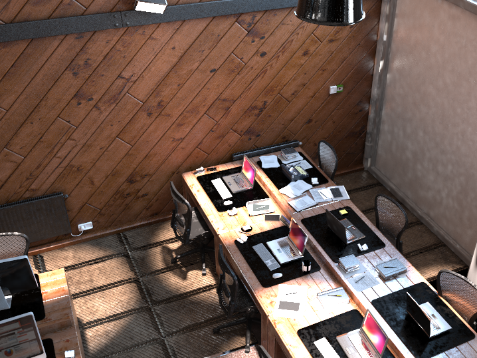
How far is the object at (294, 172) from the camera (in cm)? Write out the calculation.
Endpoints: (282, 172), (307, 174)
Real size ~ 32.7 cm
Size in the image = sqrt((307 - 282)**2 + (174 - 172)**2) = 25 px
Focal length ~ 590 px
Distance from the camera = focal length * real size / size in the image = 590 * 32.7 / 25 = 771.7 cm
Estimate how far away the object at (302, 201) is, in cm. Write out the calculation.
Endpoints: (292, 207), (312, 198)
Real size ~ 27.5 cm
Size in the image = sqrt((312 - 292)**2 + (207 - 198)**2) = 22 px
Distance from the camera = focal length * real size / size in the image = 590 * 27.5 / 22 = 737.5 cm
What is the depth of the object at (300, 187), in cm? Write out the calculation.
Endpoints: (293, 195), (311, 184)
Real size ~ 26.5 cm
Size in the image = sqrt((311 - 293)**2 + (195 - 184)**2) = 21 px
Distance from the camera = focal length * real size / size in the image = 590 * 26.5 / 21 = 744.5 cm
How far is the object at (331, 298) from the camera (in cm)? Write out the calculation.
Endpoints: (320, 304), (348, 297)
Real size ~ 29.1 cm
Size in the image = sqrt((348 - 320)**2 + (304 - 297)**2) = 29 px
Distance from the camera = focal length * real size / size in the image = 590 * 29.1 / 29 = 592.0 cm
